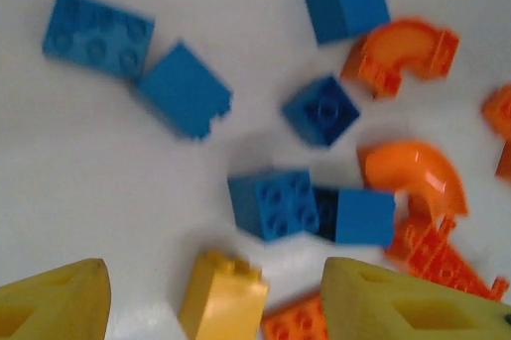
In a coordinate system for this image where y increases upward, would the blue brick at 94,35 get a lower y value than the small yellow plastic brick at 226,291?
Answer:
no
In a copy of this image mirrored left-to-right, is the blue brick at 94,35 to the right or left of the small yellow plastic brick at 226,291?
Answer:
right
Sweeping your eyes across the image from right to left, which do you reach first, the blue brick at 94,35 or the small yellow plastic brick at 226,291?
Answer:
the small yellow plastic brick
